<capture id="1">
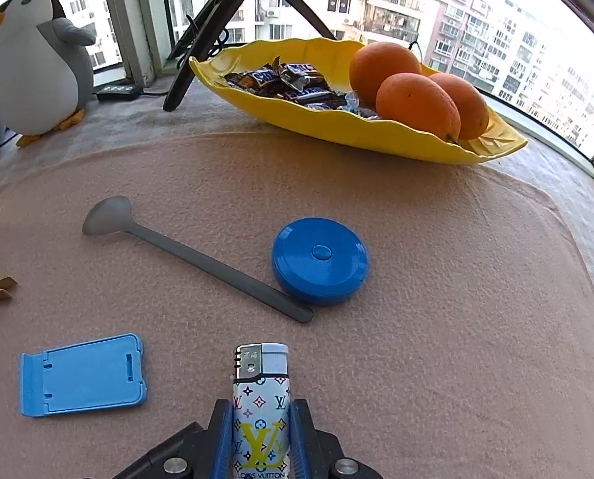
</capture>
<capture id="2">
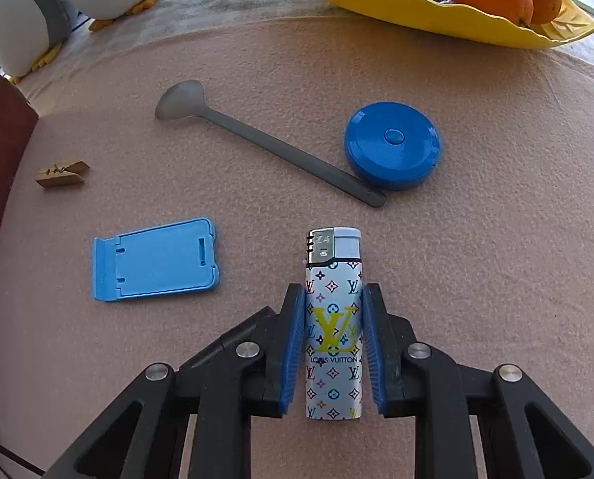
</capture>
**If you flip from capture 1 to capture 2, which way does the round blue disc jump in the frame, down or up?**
up

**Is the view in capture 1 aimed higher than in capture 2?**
yes

